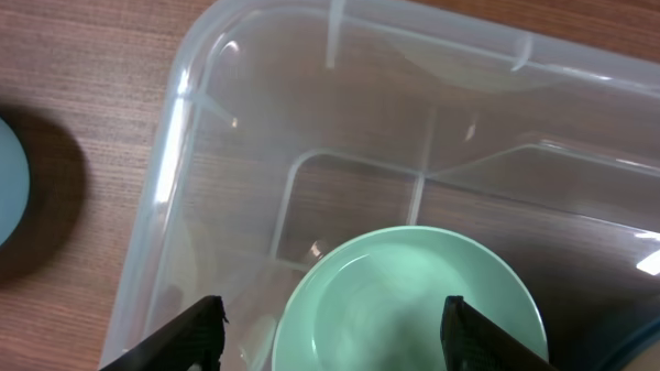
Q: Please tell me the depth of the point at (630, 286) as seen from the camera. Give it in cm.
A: 20.8 cm
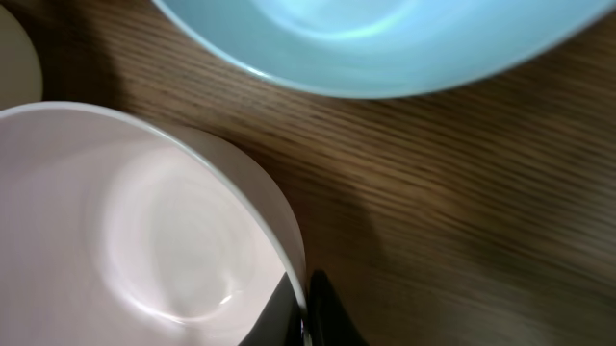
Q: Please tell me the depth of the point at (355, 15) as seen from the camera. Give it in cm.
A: 10.1 cm
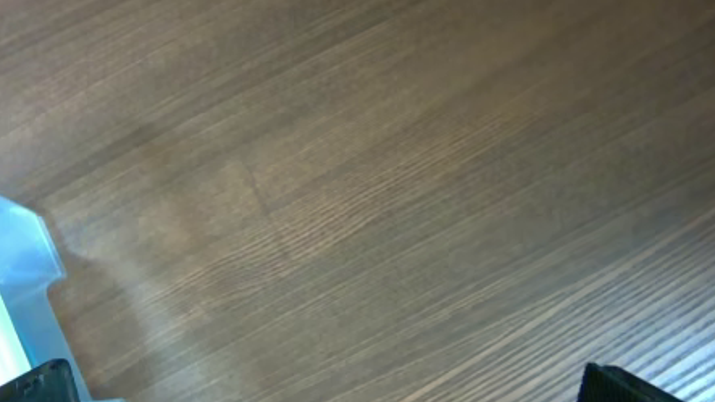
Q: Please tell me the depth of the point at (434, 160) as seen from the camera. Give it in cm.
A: 40.3 cm
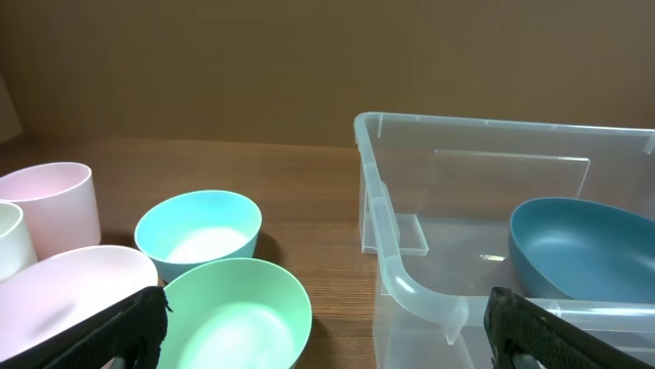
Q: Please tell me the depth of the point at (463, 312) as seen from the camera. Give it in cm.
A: 14.3 cm
